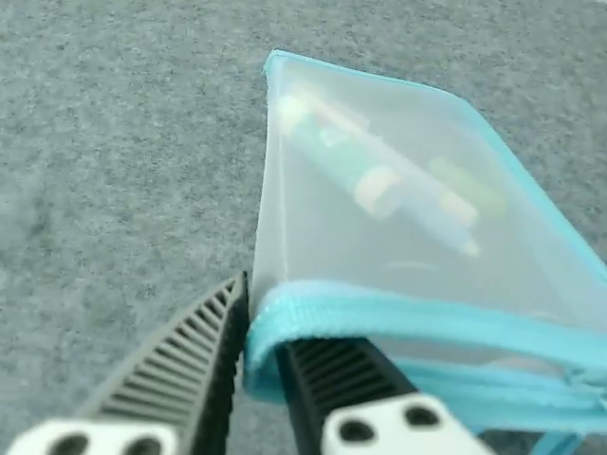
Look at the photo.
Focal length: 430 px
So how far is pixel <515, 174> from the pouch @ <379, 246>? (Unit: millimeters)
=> 109 mm
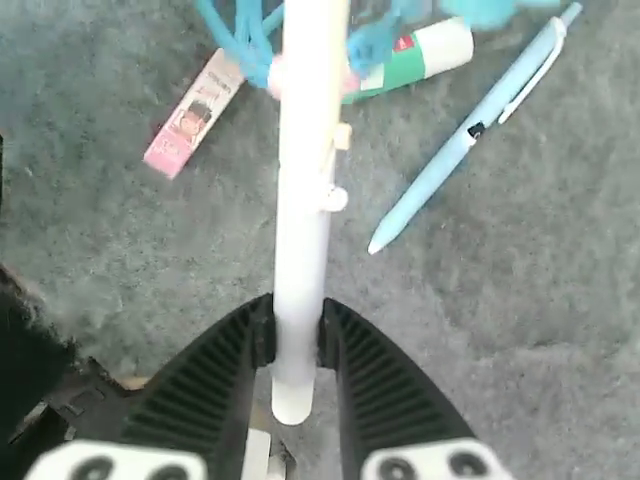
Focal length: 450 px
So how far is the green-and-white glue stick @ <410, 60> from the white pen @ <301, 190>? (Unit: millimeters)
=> 119 mm
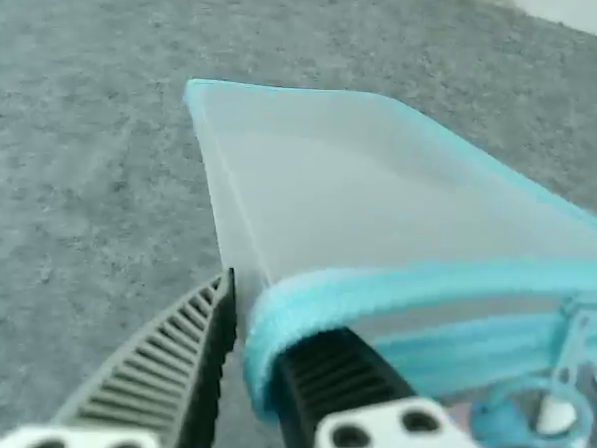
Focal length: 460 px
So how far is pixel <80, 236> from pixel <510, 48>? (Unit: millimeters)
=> 335 mm
